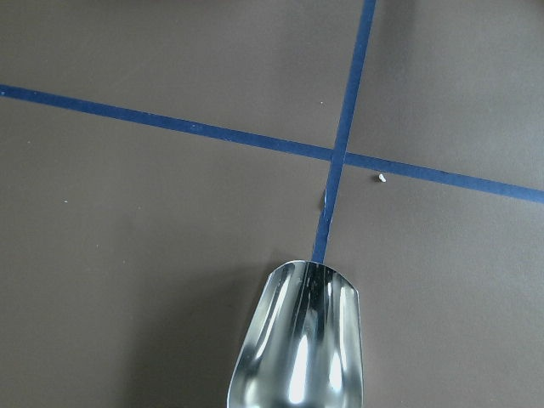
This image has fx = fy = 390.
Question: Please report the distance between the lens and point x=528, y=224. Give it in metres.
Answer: 0.320 metres.

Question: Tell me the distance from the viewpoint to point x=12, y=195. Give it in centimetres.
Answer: 32.7 centimetres.

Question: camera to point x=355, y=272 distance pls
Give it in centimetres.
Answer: 32.1 centimetres.

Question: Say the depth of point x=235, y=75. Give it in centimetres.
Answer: 32.8 centimetres.

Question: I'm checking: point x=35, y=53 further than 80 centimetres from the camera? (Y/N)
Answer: N.

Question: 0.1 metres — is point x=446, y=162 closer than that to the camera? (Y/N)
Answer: N.

